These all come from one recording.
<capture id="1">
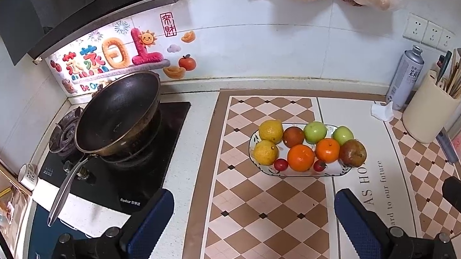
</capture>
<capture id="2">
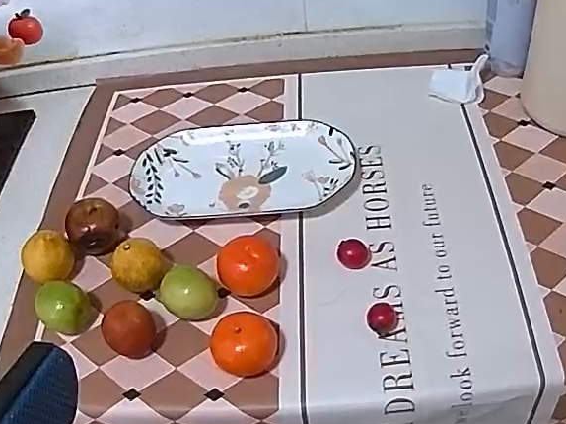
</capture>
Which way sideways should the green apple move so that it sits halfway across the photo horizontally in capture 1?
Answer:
left
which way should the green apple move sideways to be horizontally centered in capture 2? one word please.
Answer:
right
